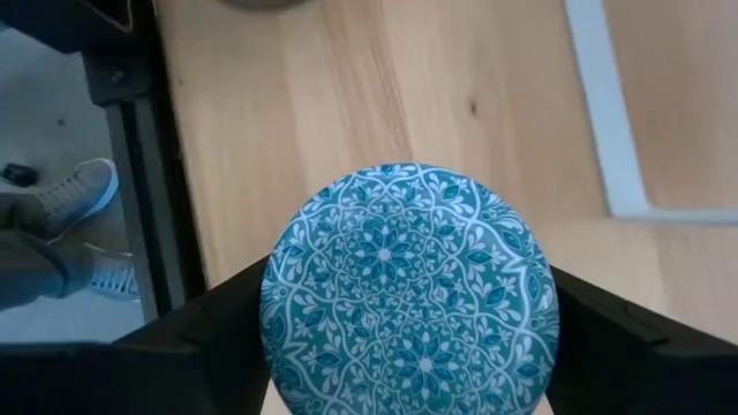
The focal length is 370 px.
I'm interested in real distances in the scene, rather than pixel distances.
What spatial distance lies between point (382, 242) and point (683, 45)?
17.0 centimetres

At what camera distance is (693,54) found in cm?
15.6

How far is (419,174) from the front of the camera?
0.260ft

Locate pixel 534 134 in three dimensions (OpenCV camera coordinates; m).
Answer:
(0.069, -0.030, 0.155)

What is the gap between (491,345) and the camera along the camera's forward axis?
0.07 meters

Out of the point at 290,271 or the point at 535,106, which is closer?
the point at 290,271

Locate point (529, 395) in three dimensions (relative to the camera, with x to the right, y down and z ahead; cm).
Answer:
(3.0, 3.6, 7.0)

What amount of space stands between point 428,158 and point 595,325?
0.10 meters

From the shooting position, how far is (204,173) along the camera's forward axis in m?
0.16

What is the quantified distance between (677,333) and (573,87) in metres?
0.12

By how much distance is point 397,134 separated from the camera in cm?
15.6

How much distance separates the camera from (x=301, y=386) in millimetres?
72

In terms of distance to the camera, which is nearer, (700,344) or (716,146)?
(700,344)

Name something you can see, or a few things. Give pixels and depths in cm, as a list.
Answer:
- blue patterned round disc [409, 289]: 7.4 cm

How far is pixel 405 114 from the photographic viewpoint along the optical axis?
0.16 meters

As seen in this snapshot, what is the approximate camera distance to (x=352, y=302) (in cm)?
7.4

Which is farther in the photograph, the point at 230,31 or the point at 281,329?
the point at 230,31

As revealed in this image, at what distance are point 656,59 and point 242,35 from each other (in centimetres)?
17.5
